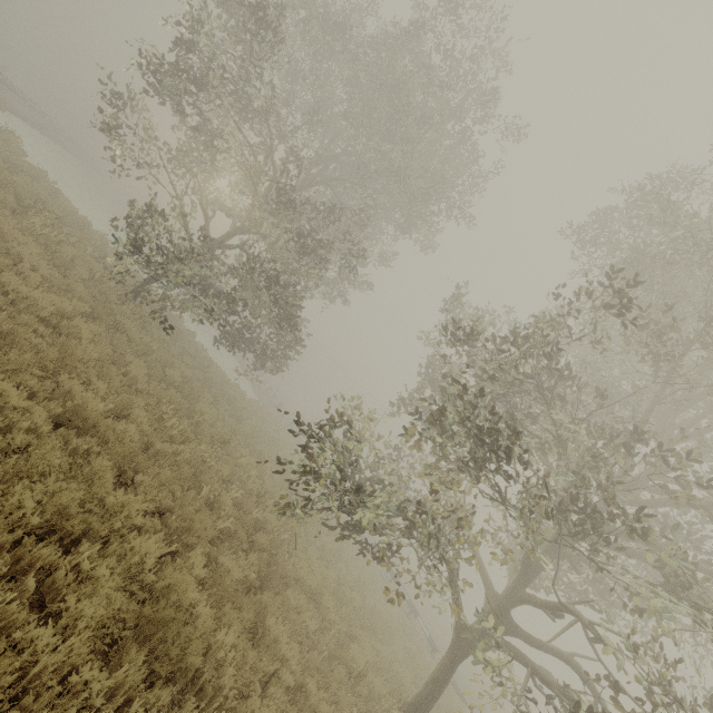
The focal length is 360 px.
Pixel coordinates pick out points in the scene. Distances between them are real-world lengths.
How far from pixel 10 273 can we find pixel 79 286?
2.92 metres

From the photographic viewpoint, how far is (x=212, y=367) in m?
19.2

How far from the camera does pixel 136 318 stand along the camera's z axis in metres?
12.1

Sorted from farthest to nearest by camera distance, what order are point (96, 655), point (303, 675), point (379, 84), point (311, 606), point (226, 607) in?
point (379, 84) → point (311, 606) → point (303, 675) → point (226, 607) → point (96, 655)

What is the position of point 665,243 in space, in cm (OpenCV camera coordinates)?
(732, -268, 844)

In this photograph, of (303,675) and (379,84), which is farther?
(379,84)

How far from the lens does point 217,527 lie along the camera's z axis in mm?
7090

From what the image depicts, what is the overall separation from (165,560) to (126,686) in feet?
7.33

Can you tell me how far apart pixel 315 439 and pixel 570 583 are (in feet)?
34.3

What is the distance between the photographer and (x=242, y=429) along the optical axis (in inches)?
601

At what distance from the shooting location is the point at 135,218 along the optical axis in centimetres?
1058

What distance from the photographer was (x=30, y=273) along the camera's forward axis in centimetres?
772

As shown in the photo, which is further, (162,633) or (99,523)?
(99,523)

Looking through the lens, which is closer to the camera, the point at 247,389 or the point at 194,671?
the point at 194,671

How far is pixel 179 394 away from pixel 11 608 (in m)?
7.54

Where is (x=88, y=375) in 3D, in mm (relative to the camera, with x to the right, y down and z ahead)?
(-5255, 382, 6992)

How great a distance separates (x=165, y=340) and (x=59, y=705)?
529 inches

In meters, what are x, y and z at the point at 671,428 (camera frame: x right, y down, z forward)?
(9.23, 2.11, 10.45)

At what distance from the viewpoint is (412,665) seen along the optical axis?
1189 centimetres

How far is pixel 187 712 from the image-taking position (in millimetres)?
3818

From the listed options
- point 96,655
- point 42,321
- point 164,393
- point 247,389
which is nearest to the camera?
point 96,655

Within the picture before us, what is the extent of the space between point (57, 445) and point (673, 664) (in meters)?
8.89

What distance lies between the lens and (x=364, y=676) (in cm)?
735
